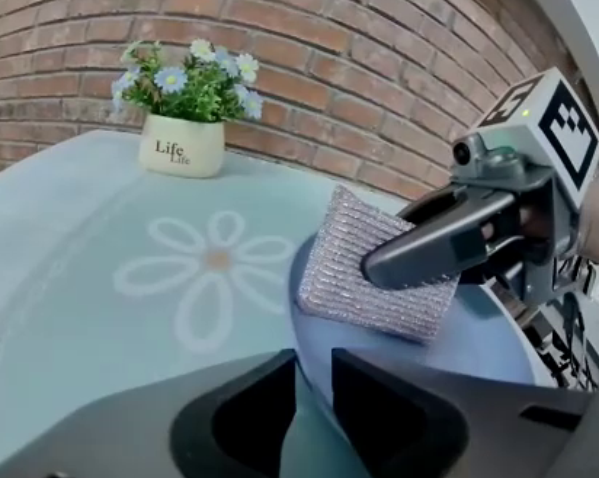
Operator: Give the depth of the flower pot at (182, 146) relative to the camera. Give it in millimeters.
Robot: approx. 255 mm
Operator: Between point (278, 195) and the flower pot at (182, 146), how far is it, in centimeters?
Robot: approx. 14.8 cm
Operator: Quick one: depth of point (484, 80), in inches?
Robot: approx. 14.3 in
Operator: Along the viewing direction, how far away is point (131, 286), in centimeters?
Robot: approx. 13.2 cm
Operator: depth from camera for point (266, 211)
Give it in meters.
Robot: approx. 0.272 m
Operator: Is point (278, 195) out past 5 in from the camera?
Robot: yes
